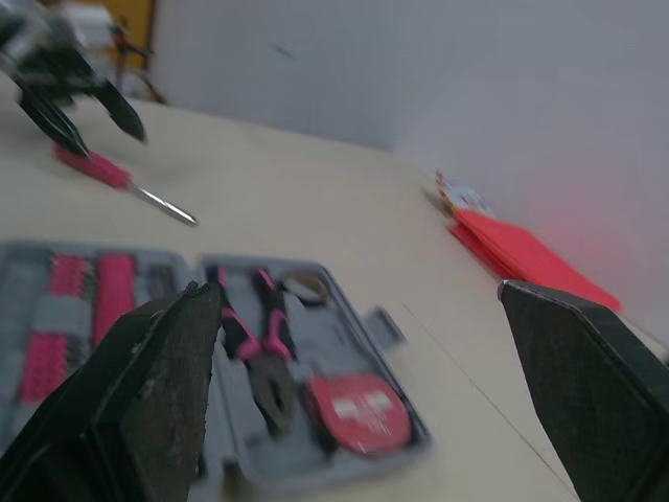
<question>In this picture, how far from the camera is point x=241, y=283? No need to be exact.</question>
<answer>Somewhere near 326 mm.</answer>
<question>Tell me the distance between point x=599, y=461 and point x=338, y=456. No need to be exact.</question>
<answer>Roughly 181 mm.</answer>
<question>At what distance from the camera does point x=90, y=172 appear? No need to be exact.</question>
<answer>Approximately 401 mm.</answer>
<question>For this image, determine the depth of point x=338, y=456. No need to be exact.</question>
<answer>Maybe 223 mm.</answer>
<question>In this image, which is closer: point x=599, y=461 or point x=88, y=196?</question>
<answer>Point x=599, y=461 is nearer the lens.</answer>
